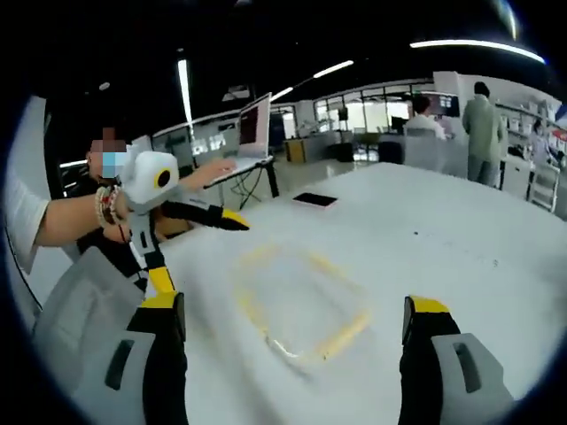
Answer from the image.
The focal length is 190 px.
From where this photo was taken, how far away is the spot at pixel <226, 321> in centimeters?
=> 24.4
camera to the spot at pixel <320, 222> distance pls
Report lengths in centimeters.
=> 47.9
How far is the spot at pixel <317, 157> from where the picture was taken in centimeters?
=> 499.3
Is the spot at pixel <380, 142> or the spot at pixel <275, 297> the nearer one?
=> spot at pixel <275, 297>
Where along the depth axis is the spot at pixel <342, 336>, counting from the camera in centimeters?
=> 19.7
